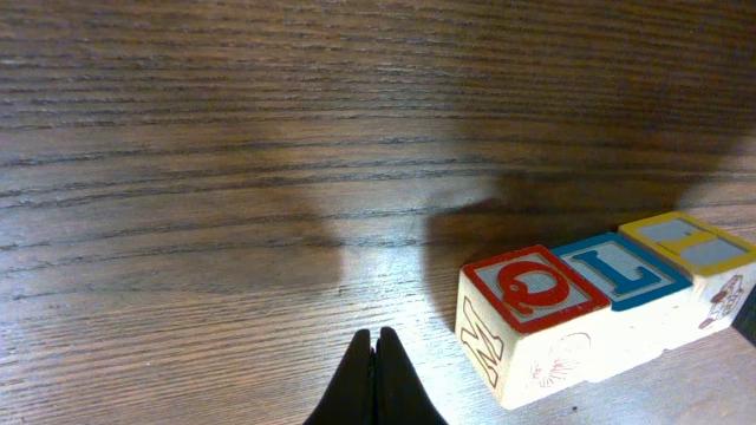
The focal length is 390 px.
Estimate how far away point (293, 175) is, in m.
0.09
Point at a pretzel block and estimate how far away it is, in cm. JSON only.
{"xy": [532, 308], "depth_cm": 10.0}
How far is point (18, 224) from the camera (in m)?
0.07
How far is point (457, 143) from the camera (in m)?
0.10
